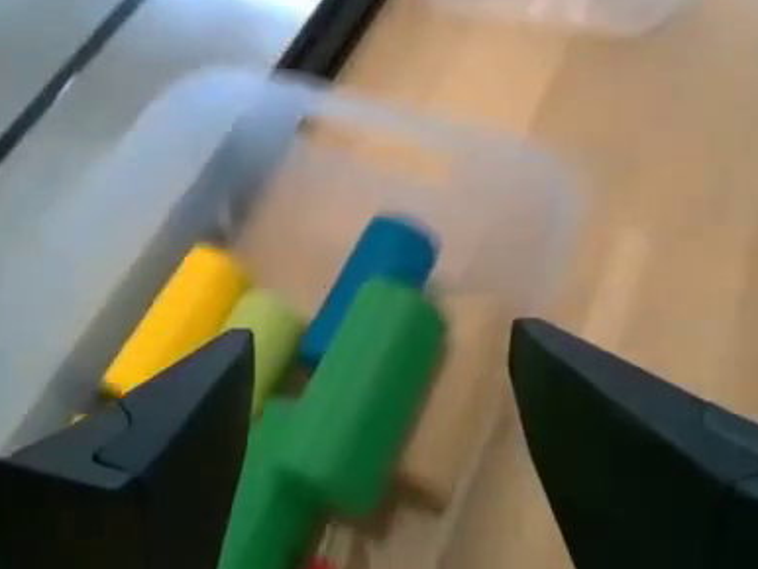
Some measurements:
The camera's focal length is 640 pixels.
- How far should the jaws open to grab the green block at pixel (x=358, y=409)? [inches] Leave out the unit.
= 1.3
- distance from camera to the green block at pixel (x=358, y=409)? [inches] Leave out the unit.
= 6.8
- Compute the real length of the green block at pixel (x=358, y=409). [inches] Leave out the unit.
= 2.6
